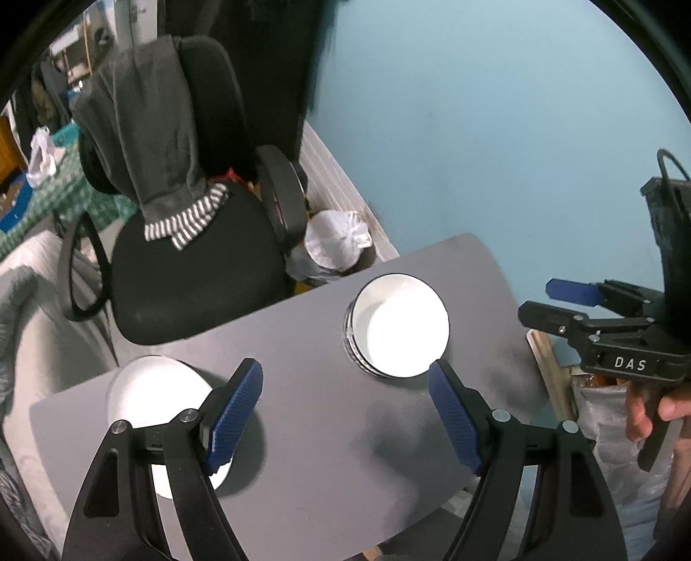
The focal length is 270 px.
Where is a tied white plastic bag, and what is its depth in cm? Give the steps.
Pixel: (337, 236)
Opposite edges: (314, 260), (359, 215)
Apparent size = sqrt((359 - 314)^2 + (260 - 215)^2) = 64 px
True size: about 19.3 cm
Depth = focal length * true size / apparent size = 270 * 19.3 / 64 = 81.4 cm
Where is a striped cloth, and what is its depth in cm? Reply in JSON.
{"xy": [183, 226], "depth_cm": 55.6}
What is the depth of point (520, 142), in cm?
29.9
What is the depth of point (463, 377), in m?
0.353
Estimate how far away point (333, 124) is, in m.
0.738
